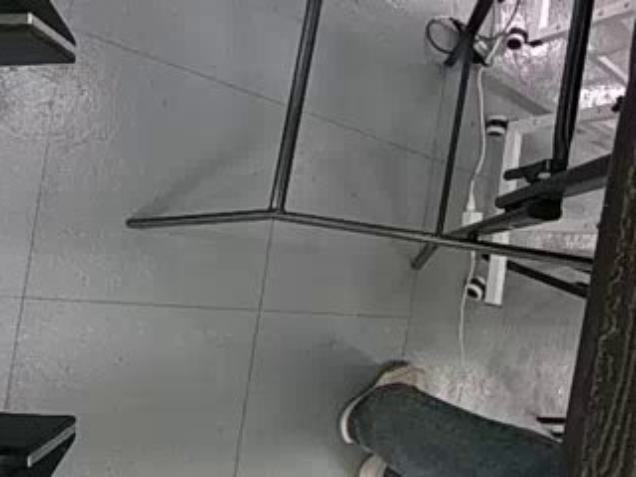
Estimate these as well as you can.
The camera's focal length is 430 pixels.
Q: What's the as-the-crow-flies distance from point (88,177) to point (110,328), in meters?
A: Approximately 0.243 meters.
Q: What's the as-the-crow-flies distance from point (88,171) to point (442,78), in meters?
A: Approximately 0.856 meters.
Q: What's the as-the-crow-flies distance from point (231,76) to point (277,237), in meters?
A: Approximately 0.311 meters.
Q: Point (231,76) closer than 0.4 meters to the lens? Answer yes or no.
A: no
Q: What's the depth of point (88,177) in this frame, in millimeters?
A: It's roughly 643 millimeters from the lens.
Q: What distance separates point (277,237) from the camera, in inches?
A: Looks like 33.4 inches.
